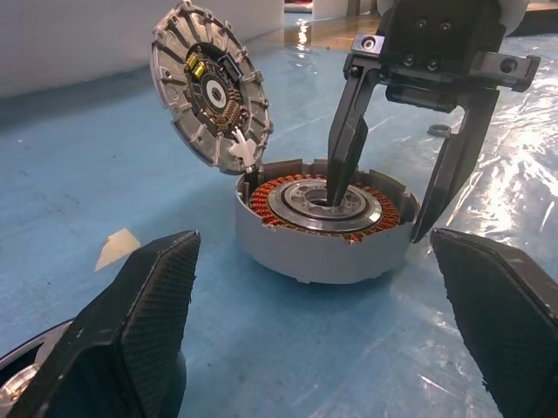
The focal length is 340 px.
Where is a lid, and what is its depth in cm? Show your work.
Location: (206, 78)
Edges: (167, 15), (256, 166)
Apparent size = sqrt((256 - 167)**2 + (166 - 15)**2) = 175 px
Physical size ~ 8.2 cm
Depth = focal length * physical size / apparent size = 340 * 8.2 / 175 = 15.9 cm
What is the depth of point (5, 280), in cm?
18.3
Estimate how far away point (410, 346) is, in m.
0.15
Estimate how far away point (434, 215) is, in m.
0.17
